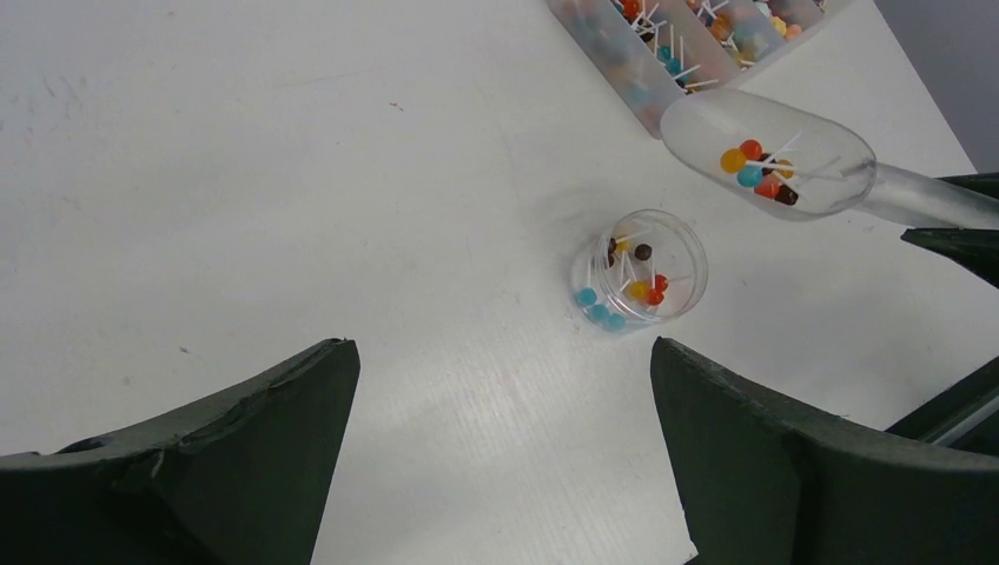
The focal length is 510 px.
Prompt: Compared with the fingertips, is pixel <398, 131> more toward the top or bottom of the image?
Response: Top

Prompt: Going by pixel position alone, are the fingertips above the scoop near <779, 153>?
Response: No

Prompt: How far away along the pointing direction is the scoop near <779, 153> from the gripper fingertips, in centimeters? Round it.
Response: ~16 centimeters

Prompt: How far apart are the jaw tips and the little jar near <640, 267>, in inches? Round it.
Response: ~11 inches

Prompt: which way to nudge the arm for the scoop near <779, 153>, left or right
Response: Right

